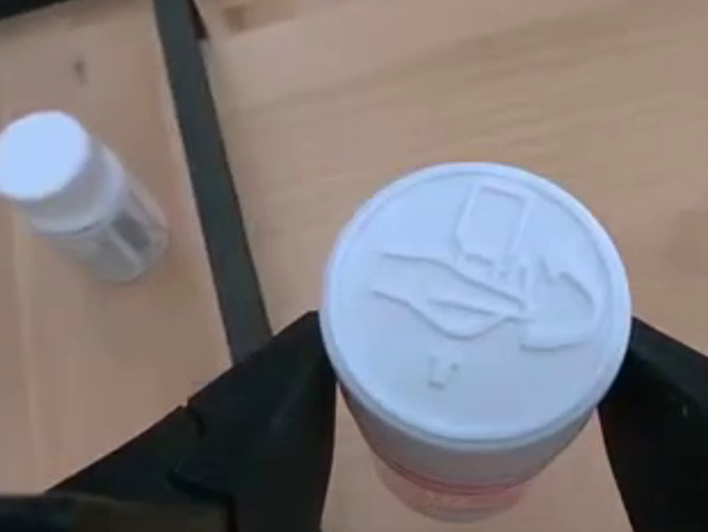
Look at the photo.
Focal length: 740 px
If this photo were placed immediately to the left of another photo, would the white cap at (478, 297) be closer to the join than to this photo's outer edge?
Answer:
yes
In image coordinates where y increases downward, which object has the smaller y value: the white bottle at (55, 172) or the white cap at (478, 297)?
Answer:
the white bottle
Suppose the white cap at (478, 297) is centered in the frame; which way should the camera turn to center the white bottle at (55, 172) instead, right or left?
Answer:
left
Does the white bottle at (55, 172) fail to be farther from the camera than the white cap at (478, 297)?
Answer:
no
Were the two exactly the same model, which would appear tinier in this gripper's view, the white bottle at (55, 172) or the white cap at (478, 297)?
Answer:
the white bottle
